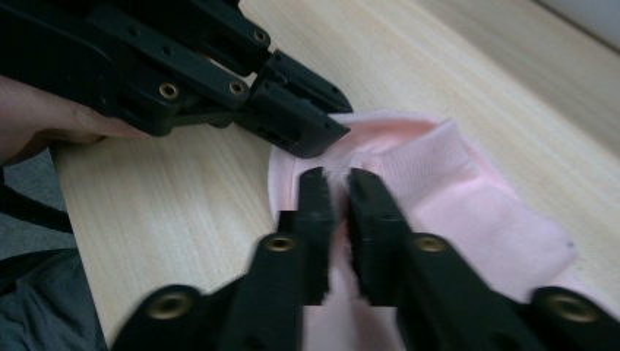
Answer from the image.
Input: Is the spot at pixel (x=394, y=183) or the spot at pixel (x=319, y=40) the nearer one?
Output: the spot at pixel (x=394, y=183)
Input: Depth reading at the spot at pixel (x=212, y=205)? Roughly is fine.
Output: ~15 cm
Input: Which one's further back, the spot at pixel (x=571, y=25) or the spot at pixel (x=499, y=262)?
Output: the spot at pixel (x=571, y=25)
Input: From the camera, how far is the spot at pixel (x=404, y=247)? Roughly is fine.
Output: ~7 cm
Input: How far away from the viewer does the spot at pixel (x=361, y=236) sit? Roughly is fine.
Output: ~7 cm
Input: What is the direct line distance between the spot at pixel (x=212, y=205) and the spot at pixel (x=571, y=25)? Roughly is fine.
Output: ~19 cm
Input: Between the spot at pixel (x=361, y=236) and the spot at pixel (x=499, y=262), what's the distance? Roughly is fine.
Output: ~5 cm
